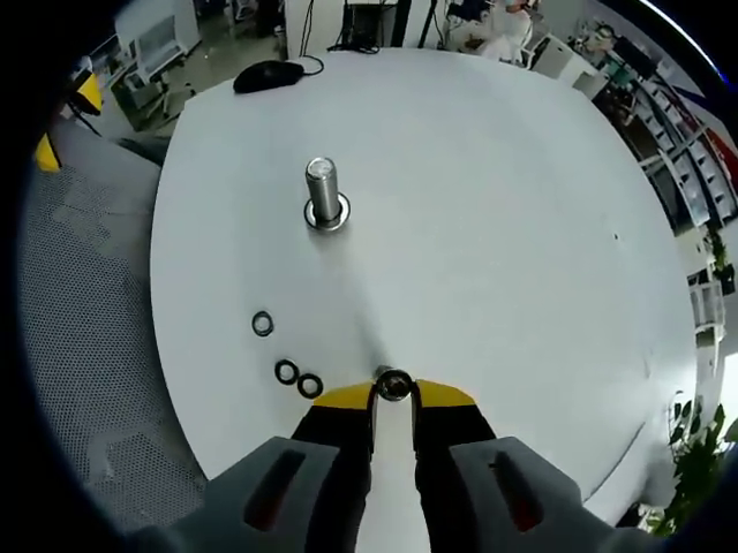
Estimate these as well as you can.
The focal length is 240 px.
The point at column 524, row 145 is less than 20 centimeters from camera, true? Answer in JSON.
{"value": false}
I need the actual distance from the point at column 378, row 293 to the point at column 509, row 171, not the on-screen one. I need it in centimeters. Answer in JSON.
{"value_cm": 22.3}
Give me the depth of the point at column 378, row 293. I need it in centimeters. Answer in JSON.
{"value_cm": 18.7}
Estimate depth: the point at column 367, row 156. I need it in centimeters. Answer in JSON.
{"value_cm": 22.6}
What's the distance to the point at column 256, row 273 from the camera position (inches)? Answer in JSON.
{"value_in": 7.1}
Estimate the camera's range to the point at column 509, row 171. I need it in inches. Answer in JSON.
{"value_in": 9.8}
